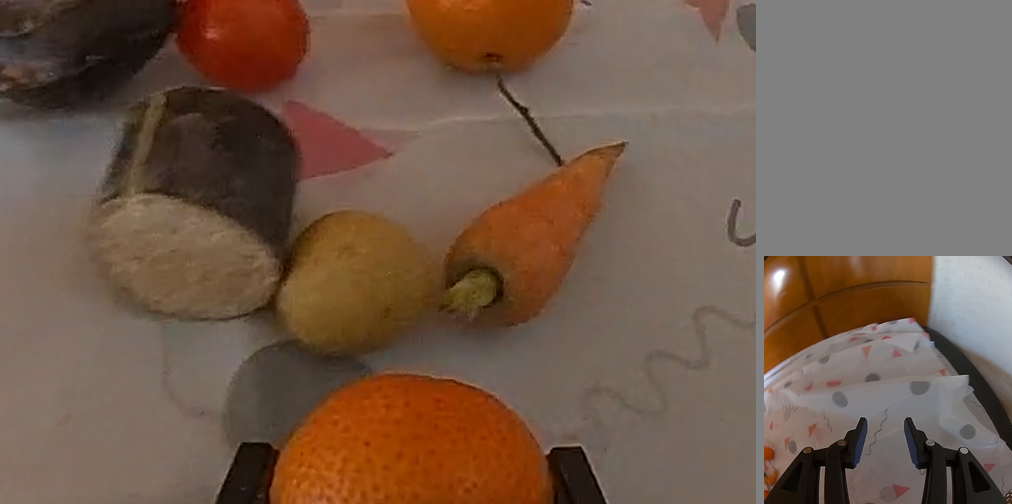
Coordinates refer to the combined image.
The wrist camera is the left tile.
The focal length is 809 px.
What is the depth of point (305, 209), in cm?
16.6
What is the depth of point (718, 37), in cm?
22.4
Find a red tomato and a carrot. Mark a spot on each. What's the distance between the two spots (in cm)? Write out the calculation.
Red tomato: pixel (243, 30), depth ≈ 16.8 cm
Carrot: pixel (531, 234), depth ≈ 15.1 cm
Difference across the image ≈ 7.4 cm
Depth difference = 16.8 - 15.1 = 1.7 cm
Total distance = sqrt(difference across the image^2 + depth difference^2) = sqrt(7.4^2 + 1.7^2) = 7.6 cm
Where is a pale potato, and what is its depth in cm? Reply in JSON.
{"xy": [356, 284], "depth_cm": 13.8}
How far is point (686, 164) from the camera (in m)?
0.192
